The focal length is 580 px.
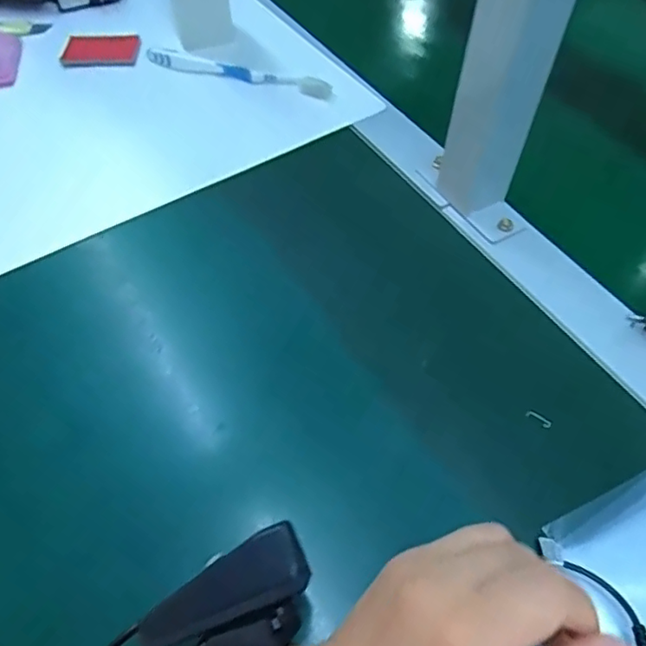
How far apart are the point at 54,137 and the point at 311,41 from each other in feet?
2.036

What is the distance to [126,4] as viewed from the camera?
654 mm

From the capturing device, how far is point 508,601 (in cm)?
18.8

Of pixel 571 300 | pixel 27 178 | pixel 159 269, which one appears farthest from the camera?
pixel 27 178

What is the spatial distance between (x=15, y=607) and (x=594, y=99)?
2.419 feet

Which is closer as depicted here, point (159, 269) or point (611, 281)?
point (159, 269)

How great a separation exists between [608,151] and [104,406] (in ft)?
1.791

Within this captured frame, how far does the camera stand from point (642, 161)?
22.11 inches

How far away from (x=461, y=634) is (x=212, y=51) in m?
0.593

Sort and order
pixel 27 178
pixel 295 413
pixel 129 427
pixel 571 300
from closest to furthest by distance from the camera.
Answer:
1. pixel 571 300
2. pixel 129 427
3. pixel 295 413
4. pixel 27 178

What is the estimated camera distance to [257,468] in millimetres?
654

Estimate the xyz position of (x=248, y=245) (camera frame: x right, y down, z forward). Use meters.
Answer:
(-0.070, -0.072, 0.540)

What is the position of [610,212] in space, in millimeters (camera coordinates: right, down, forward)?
(286, -110, 578)

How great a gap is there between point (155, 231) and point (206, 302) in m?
0.103

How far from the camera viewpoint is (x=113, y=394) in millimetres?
550

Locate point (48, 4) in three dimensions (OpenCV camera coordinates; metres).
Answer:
(-0.291, -0.337, 0.616)

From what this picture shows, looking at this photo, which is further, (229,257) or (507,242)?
(229,257)

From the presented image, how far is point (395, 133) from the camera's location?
1.748ft

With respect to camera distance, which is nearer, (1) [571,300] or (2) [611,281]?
(1) [571,300]

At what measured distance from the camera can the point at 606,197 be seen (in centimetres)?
57.7

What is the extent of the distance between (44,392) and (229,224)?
0.215 m

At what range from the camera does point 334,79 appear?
553 millimetres

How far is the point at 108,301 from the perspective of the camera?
499mm
